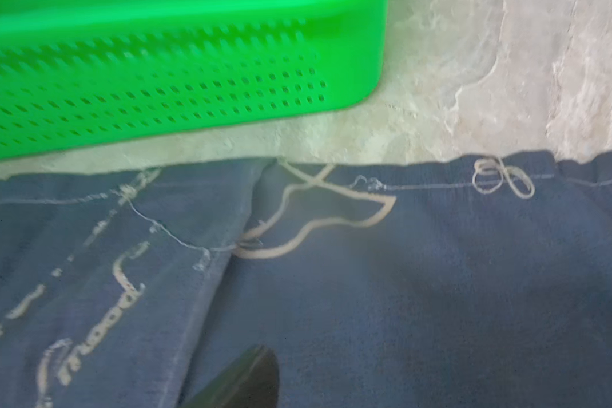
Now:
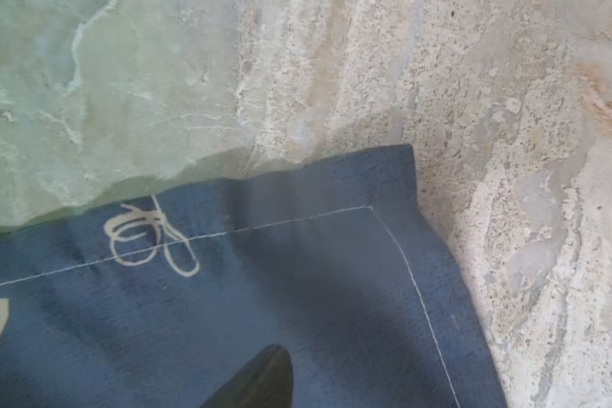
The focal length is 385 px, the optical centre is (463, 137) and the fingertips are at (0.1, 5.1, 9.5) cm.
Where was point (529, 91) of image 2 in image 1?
out of view
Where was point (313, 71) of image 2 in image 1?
[591, 123]
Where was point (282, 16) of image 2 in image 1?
[572, 100]
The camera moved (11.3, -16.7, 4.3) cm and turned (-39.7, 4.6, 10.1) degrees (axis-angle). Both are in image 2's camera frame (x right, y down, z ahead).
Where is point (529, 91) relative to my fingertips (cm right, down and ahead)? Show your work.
Match in image 1: out of view, so can't triangulate
Depth ~ 16.0 cm
Right of the camera = (x - centre x) * depth / focal length = (529 - 463) * 16.0 / 385 = 2.7 cm
Down from the camera = (y - centre y) * depth / focal length = (91 - 137) * 16.0 / 385 = -1.9 cm
Offset = (right, down, depth) - fingertips = (2.7, -1.9, 16.0) - (0.1, 5.1, 9.5) = (2.6, -7.0, 6.5) cm
If I closed now, would that point be between the fingertips? no
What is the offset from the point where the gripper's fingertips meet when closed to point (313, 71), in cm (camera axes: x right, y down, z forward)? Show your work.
Match in image 1: (591, 123)
Lens distortion: small
With the camera's turn undone = (591, 123) rotated by (39.7, -4.6, -10.1) degrees = (560, -232)
Parallax in y = -232 - 71 = -303 px
Pixels from centre = -232 - 137 = -369 px
Depth = (focal length * move down - pixels from centre * move ahead) / parallax = (385 * (-16.7) - (-369) * 4.3) / (-303) = (-6429.5 - (-1586.7)) / (-303) = -4842.8 / (-303) = 16.0 cm
Right of the camera ~ -6.3 cm
Down from the camera ~ -2.6 cm
Offset = (right, down, depth) - fingertips = (-6.3, -2.6, 16.0) - (0.1, 5.1, 9.5) = (-6.4, -7.7, 6.5) cm
If I closed now, would that point be between the fingertips? no
